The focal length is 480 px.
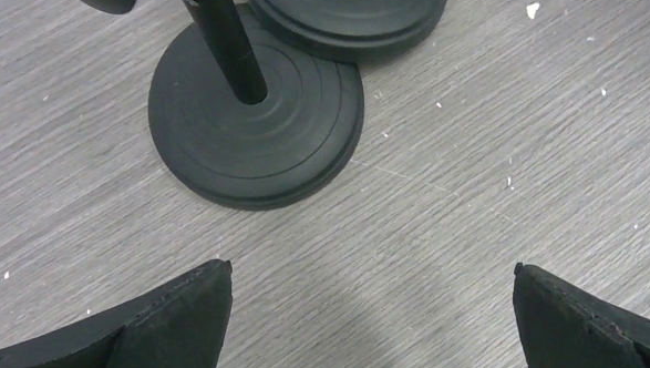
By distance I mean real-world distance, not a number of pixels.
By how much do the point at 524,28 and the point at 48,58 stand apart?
0.872ft

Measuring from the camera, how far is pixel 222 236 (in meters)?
0.251

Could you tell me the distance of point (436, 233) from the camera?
244mm

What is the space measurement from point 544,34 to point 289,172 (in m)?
0.167

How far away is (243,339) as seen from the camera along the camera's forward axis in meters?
0.237

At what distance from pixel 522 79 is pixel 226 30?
0.165m

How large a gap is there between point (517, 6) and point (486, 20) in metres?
0.021

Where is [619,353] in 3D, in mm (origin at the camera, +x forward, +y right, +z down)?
(78, 52, 30)

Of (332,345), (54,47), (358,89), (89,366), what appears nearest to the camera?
(89,366)

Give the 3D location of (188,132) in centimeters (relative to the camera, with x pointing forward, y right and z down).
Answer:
(24.6, -6.6, -2.5)

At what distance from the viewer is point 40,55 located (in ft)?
0.929

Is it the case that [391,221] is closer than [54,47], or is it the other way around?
[391,221]

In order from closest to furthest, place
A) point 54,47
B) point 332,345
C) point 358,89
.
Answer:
1. point 332,345
2. point 358,89
3. point 54,47

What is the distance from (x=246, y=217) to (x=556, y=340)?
176mm

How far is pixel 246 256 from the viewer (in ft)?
0.814

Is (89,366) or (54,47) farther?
(54,47)

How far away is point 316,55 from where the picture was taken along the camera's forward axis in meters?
0.252

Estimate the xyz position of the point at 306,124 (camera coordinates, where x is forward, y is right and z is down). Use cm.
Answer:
(24.4, -0.9, -2.9)

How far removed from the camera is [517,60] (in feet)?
0.872

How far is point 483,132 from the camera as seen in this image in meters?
0.256

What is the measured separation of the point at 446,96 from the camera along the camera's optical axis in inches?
10.34

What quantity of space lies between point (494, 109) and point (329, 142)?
9.5 cm
